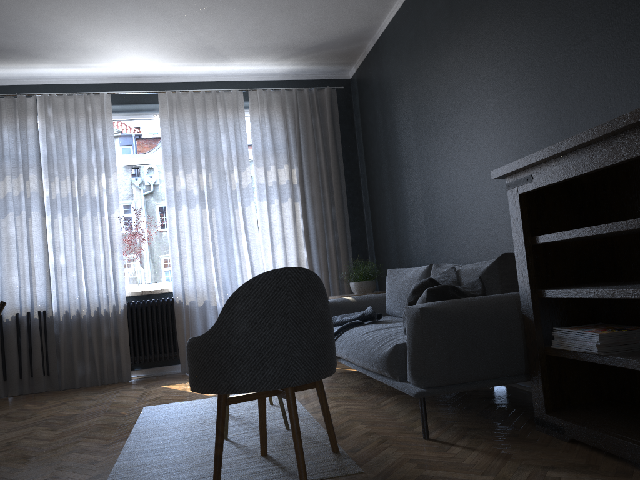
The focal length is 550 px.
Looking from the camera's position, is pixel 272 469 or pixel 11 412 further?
pixel 11 412

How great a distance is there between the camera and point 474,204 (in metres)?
3.67

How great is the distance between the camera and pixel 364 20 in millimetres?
4889

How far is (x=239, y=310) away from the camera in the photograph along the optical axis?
2076 millimetres

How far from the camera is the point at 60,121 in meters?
5.27

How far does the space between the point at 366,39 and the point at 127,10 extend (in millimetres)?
2175

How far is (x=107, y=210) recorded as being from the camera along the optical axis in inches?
207

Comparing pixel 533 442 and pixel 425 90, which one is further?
pixel 425 90

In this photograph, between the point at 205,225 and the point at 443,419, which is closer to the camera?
the point at 443,419

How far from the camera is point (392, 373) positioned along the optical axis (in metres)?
2.72

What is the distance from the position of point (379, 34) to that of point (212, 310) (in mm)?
3040

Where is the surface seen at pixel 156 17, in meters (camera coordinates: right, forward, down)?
(-1.32, 4.47, -1.87)

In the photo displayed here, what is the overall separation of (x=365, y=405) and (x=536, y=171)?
1.68m

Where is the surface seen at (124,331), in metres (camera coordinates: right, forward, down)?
(-1.85, 5.22, 0.78)

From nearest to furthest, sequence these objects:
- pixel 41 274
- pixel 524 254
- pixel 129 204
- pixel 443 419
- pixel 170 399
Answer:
pixel 524 254
pixel 443 419
pixel 170 399
pixel 41 274
pixel 129 204

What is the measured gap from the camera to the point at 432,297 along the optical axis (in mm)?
2651

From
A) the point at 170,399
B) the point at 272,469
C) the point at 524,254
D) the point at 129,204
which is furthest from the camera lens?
the point at 129,204

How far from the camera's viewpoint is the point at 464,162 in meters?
3.75

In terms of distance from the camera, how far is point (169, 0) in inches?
167

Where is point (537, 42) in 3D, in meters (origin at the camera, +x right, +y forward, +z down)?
(1.13, 2.88, -1.07)

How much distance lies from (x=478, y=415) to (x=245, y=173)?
357 centimetres

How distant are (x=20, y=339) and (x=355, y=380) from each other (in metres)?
3.17

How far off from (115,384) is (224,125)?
2.69 meters
